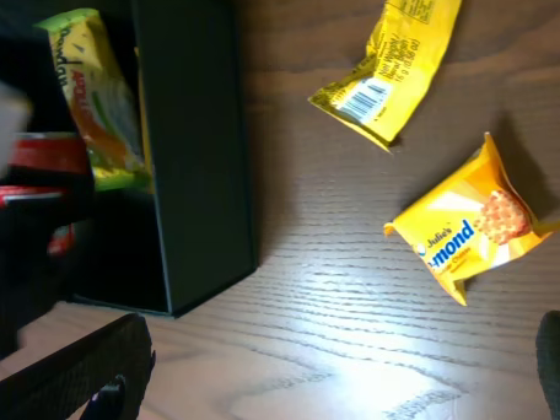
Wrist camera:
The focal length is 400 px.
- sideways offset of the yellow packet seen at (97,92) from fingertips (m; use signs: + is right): -0.159
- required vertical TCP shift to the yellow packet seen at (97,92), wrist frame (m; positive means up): 0.026
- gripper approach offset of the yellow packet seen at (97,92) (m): 0.192
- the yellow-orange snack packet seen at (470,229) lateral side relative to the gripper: right
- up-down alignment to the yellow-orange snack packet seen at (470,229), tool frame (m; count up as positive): -0.026
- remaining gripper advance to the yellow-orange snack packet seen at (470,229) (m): 0.103
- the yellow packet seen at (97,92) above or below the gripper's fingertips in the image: above
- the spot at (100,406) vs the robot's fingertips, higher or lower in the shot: lower
